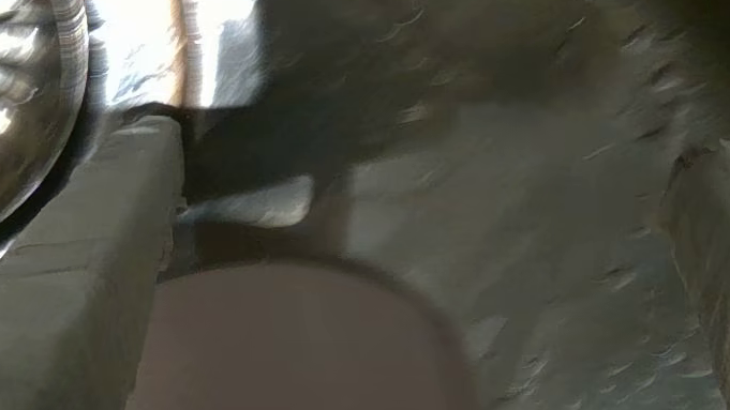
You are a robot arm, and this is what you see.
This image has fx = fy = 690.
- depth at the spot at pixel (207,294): 15 centimetres
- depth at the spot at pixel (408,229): 16 centimetres
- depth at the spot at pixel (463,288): 17 centimetres
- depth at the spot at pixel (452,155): 16 centimetres
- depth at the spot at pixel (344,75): 15 centimetres
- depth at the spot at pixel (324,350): 16 centimetres
